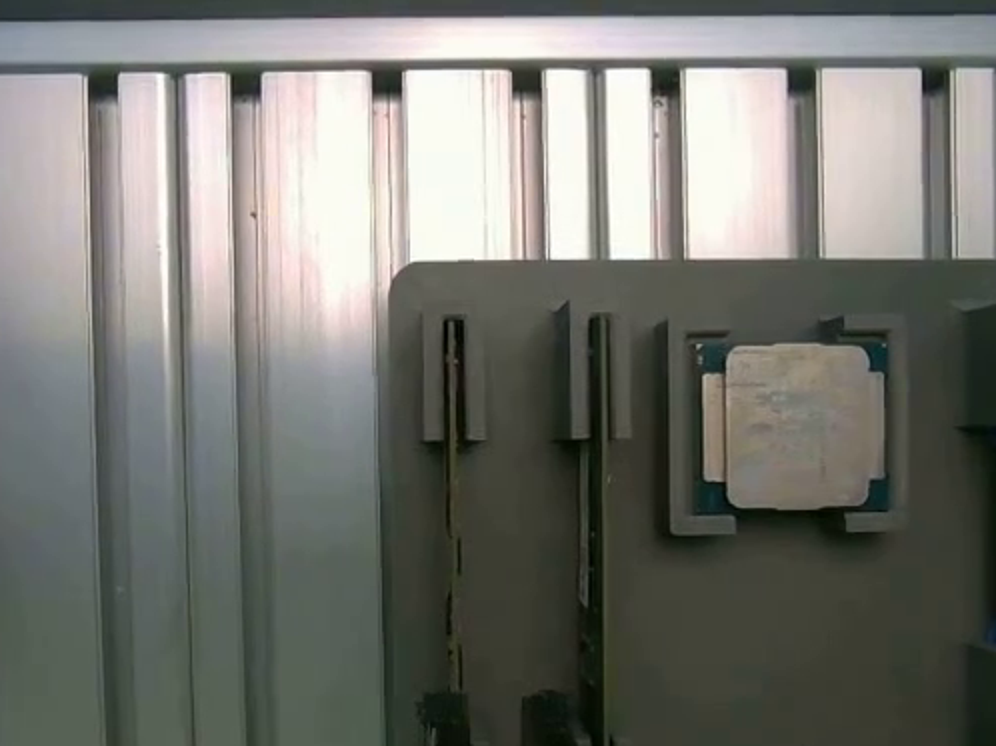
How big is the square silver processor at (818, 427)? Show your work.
Physical span ≈ 4.8 cm
Endpoints: (705, 427), (883, 427)
Span in the image = 883 - 705 = 178 px
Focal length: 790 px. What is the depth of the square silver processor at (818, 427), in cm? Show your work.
Distance = focal length * physical span / span in the image = 790 * 4.8 / 178 = 21.3 cm
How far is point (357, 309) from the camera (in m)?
0.22
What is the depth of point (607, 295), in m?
0.22
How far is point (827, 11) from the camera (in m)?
0.23
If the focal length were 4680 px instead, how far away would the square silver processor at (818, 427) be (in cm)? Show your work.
Distance = focal length * physical span / span in the image = 4680 * 4.8 / 178 = 126.2 cm
